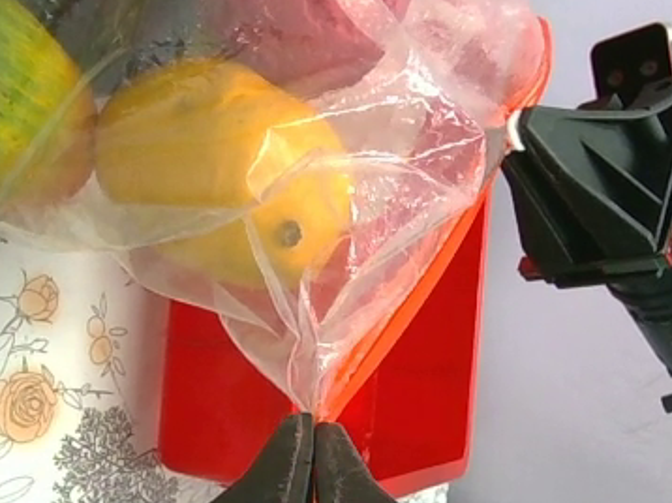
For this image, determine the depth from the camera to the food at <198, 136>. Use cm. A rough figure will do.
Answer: That's 15 cm.
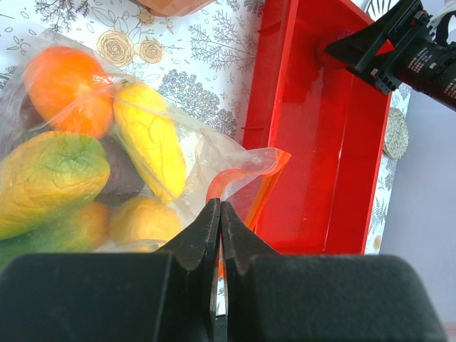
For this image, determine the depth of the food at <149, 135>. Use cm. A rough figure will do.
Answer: That's 26 cm.
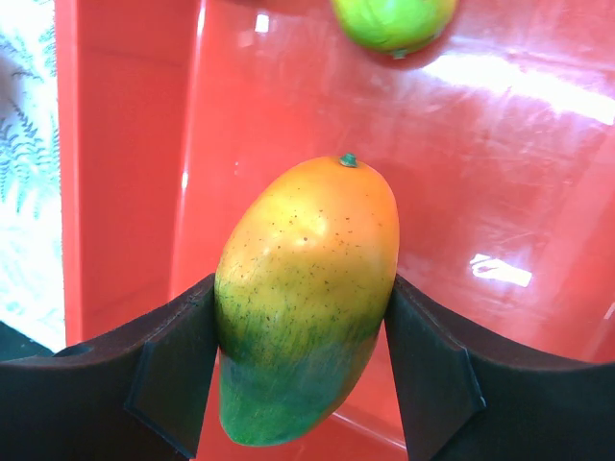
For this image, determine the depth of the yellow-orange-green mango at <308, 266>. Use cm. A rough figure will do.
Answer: That's 11 cm.
